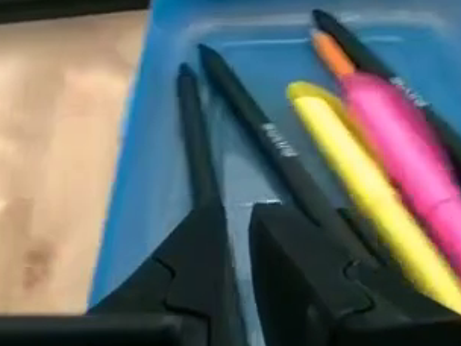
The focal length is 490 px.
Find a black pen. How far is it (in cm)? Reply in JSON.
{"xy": [190, 150], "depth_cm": 18.0}
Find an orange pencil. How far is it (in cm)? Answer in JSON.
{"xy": [328, 47], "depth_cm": 21.6}
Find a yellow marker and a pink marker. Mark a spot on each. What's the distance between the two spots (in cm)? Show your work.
Yellow marker: pixel (364, 179), depth ≈ 15.8 cm
Pink marker: pixel (425, 166), depth ≈ 15.6 cm
Gap in the image plane ≈ 1.9 cm
Depth gap = 15.8 - 15.6 = 0.2 cm
Total distance = √(gap in the image plane² + depth gap²) = √(1.9² + 0.2²) = 1.9 cm
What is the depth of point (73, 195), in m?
0.18
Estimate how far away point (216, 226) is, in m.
0.09
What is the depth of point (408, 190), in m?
0.15
